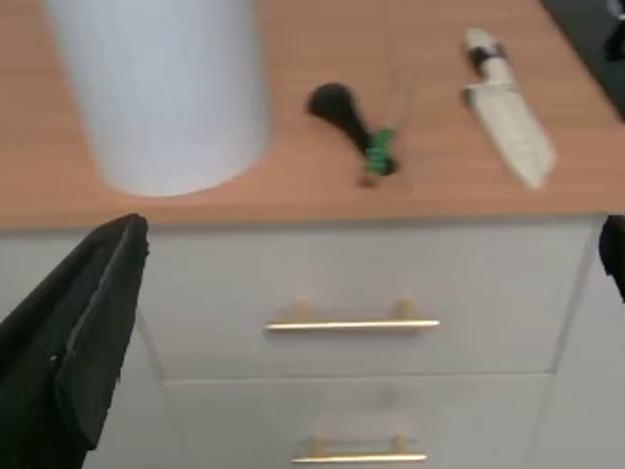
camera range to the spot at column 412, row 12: 68.8 cm
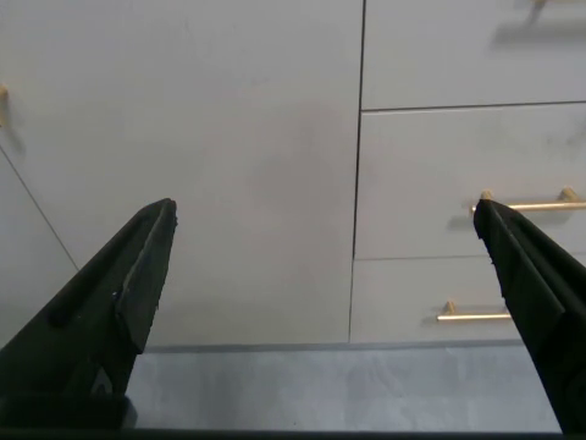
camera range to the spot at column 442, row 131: 39.4 cm
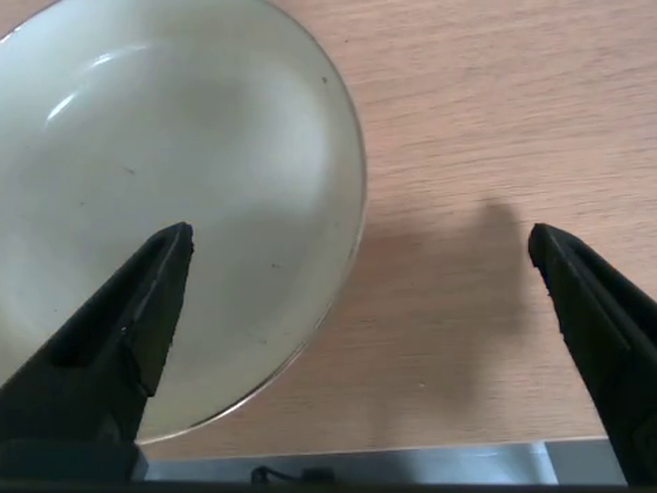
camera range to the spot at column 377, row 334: 15.2 cm
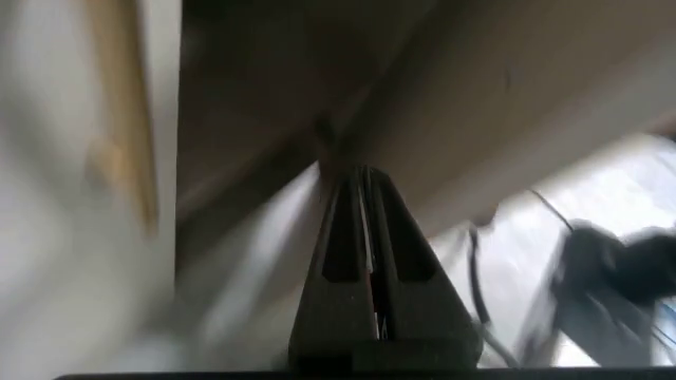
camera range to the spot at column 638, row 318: 43.1 cm
